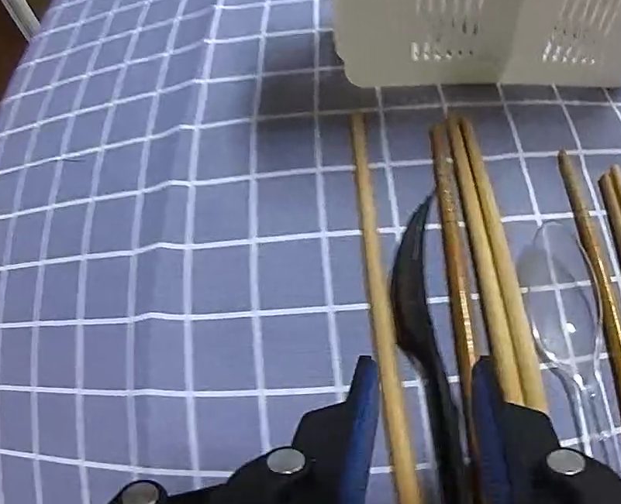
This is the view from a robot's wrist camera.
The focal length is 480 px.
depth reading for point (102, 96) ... 22.6 centimetres
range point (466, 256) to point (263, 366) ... 8.1 centimetres
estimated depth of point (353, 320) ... 16.1 centimetres
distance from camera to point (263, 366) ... 16.0 centimetres
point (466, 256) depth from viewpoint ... 16.1 centimetres
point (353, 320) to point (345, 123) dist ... 8.2 centimetres
